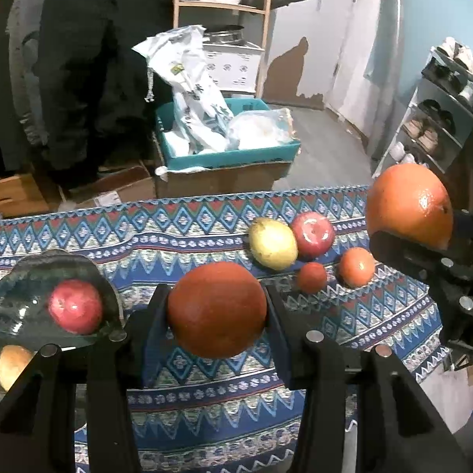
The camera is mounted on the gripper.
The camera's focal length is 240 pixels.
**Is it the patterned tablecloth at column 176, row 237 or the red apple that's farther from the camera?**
the patterned tablecloth

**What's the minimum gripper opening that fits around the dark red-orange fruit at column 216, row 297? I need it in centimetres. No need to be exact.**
roughly 4 cm

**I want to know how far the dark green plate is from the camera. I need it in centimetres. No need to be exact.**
roughly 26 cm

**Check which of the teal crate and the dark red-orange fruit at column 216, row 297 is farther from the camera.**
the teal crate

